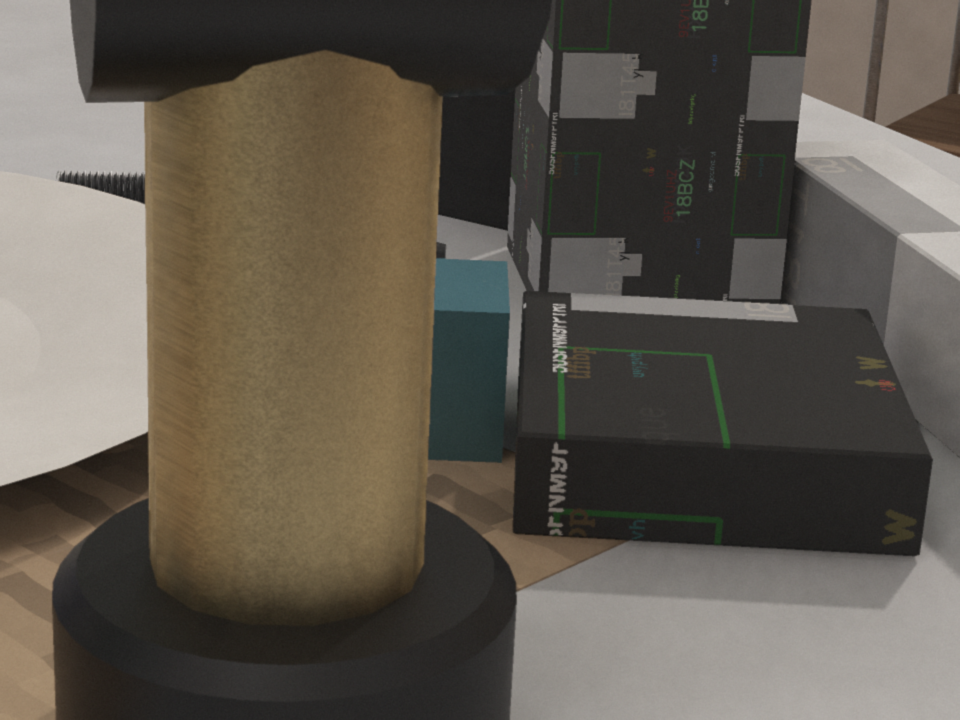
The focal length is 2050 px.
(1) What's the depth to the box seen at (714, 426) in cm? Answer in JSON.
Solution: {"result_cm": 43.5}
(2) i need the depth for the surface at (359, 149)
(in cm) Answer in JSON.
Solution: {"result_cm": 29.8}
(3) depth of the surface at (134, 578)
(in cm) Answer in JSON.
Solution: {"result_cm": 33.5}
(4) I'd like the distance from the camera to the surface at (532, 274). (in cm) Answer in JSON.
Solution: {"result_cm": 57.2}
